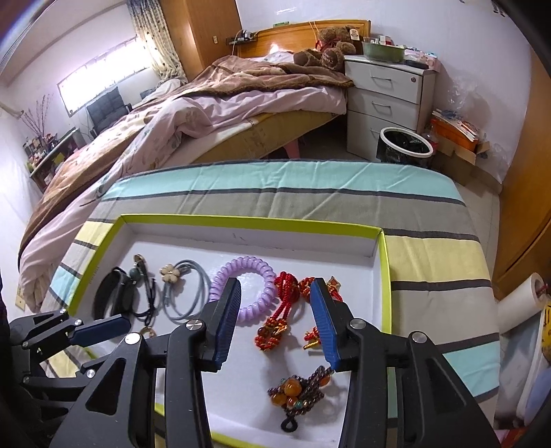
[request] Measure the straight-line distance from pixel 198,263 to pixel 448,281. Answer in millimetres.
[reply] Approx. 222 mm
[request] I need to know which of pixel 207,64 and pixel 367,78 is farther from the camera.
[reply] Pixel 207,64
[request] Looking at this photo, what's the depth of pixel 303,278 (millimetres)?
[reply] Approx. 158 mm
[request] Which of pixel 198,263 and pixel 288,113 is at the greater distance from the camera?
[reply] Pixel 288,113
[request] Please determine whether pixel 324,101 is closer to the camera than pixel 448,281. Return a boolean.
[reply] False
[request] How distant is pixel 303,278 from pixel 324,101 (millimetres)?
[reply] Approx. 899 mm
[request] Now find how far pixel 288,113 is from pixel 367,78. Answer in millimetres.
[reply] Approx. 440 mm
